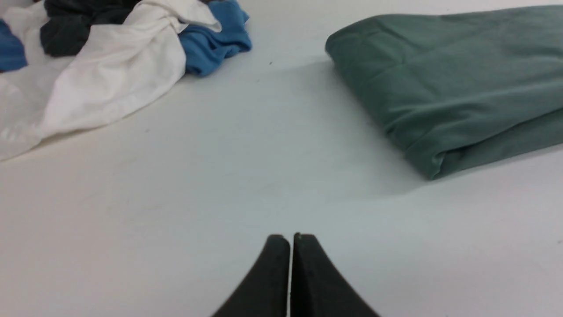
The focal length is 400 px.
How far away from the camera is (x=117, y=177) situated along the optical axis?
41.7cm

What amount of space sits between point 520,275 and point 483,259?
0.084 feet

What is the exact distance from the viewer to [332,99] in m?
0.511

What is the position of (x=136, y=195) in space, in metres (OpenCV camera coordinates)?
(-0.144, 0.031, 0.393)

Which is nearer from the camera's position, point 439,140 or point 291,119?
point 439,140

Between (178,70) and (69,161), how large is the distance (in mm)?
169

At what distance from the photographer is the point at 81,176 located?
1.384 feet

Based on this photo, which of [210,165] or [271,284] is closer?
[271,284]

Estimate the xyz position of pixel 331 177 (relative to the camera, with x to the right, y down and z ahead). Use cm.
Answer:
(4.8, 1.4, 39.4)

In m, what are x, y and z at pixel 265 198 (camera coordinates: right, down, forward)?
(-0.017, 0.033, 0.376)

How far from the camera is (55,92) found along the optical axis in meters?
0.422

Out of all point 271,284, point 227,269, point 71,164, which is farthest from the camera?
point 71,164

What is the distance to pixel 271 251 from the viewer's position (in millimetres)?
103

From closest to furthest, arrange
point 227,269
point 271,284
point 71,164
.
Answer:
point 271,284
point 227,269
point 71,164

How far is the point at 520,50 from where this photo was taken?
0.427m

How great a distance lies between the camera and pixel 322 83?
54.5 centimetres

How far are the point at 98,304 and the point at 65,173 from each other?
187mm

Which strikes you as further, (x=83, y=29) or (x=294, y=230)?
(x=83, y=29)

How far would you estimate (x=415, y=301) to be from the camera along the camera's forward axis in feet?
0.925

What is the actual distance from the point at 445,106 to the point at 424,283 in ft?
0.534

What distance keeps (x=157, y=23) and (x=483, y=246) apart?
426 mm

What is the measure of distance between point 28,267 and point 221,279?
16.6 cm

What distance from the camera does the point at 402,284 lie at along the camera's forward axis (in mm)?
293
